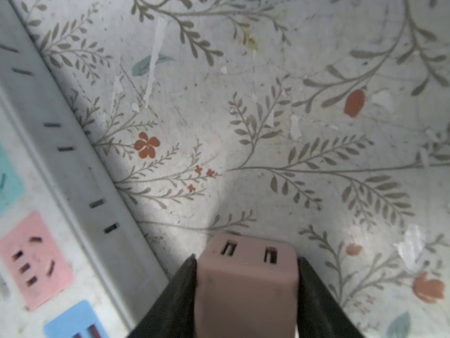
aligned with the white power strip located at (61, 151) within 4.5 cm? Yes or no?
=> No
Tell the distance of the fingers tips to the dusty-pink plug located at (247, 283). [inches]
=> roughly 0.8 in
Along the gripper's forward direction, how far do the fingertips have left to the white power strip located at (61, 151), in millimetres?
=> That'd be 25 mm.
